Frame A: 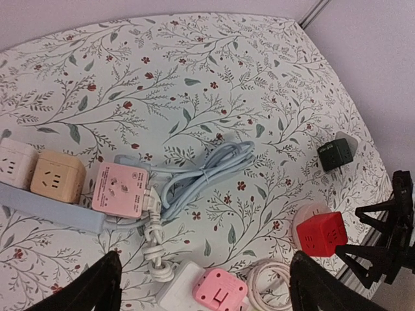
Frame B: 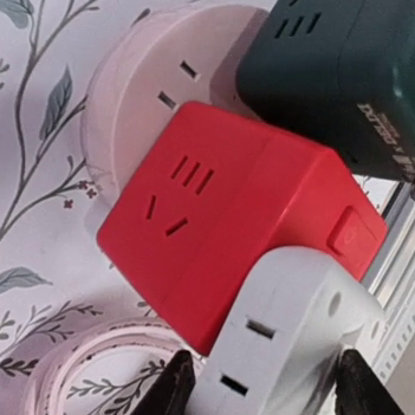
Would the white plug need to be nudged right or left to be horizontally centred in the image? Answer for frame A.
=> right
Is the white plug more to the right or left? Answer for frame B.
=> right
